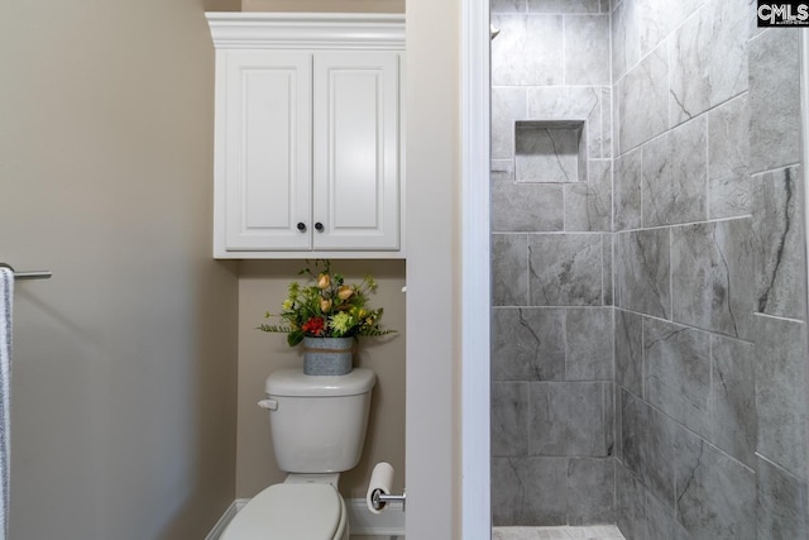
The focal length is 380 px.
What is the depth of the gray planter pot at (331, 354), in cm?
156.6
